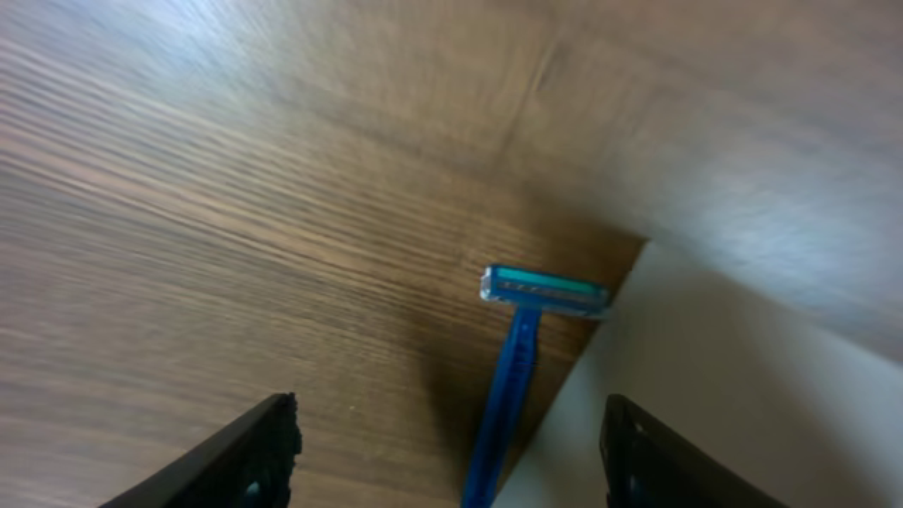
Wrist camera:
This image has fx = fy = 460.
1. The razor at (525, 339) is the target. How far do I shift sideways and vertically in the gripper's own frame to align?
right by 2.8cm / down by 3.3cm
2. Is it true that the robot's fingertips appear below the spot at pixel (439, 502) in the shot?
no
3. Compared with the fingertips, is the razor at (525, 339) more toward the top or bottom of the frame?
top
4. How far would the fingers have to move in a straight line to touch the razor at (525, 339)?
8.3cm
